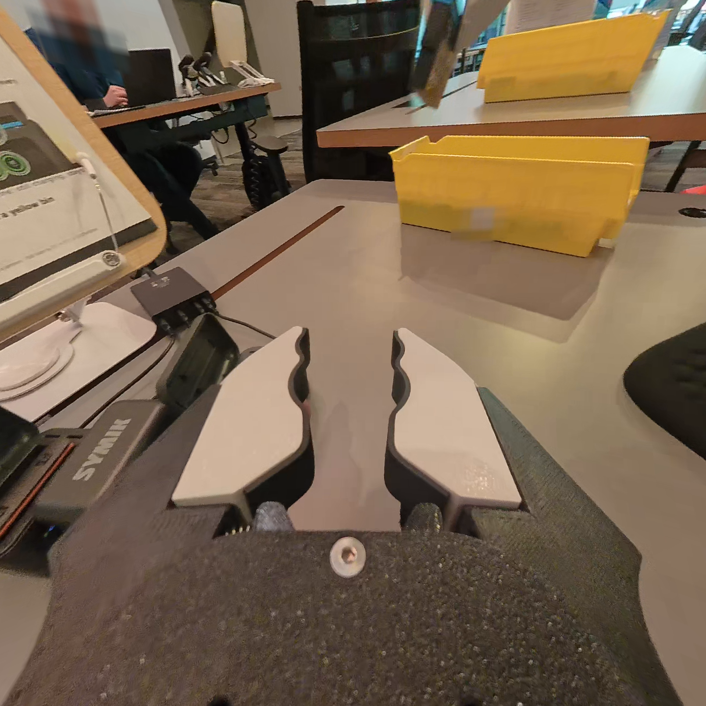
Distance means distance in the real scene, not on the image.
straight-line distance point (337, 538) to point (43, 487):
8.5 inches
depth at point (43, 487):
6.7 inches
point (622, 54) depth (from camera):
20.8 inches
